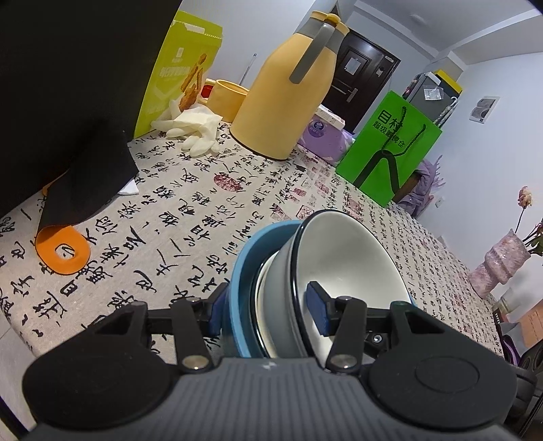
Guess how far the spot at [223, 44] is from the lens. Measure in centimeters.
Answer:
232.3 centimeters
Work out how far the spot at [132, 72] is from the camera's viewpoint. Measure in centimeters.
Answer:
22.1 centimeters
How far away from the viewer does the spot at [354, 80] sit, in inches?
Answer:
155.1 inches
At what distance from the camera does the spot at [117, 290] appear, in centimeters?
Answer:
17.0 centimeters
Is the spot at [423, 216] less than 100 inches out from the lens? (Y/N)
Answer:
Y
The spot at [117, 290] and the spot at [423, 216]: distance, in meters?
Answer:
2.288 meters
